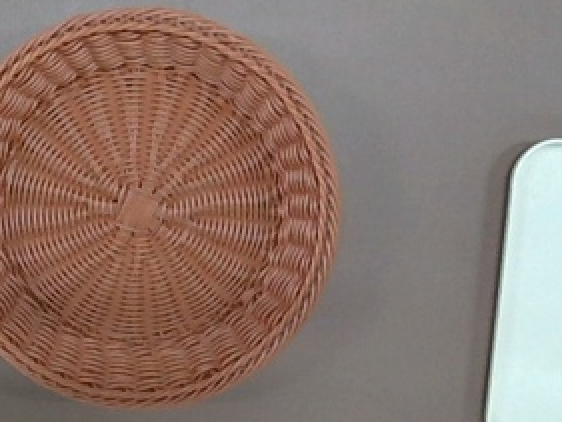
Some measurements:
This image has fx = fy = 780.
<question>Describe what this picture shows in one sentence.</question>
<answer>A round, reddish-brown woven basket sits on a grey surface, with part of a pale, smooth object with a rounded corner at the right edge.</answer>
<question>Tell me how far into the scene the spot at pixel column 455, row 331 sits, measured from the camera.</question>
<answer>The camera is 671 millimetres from the spot at pixel column 455, row 331.</answer>
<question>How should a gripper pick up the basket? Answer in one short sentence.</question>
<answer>Grip it gently by the woven rim and keep it level as it is lifted.</answer>
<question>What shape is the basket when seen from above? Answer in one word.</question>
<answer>Round</answer>
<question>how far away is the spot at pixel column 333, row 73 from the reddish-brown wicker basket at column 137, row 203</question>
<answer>approx 183 millimetres</answer>
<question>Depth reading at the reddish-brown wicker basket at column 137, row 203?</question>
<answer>It's about 593 millimetres away.</answer>
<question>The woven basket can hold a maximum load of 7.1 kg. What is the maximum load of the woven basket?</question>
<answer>7.1 kg</answer>
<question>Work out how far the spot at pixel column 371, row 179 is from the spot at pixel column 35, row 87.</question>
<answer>About 272 millimetres, straight-line.</answer>
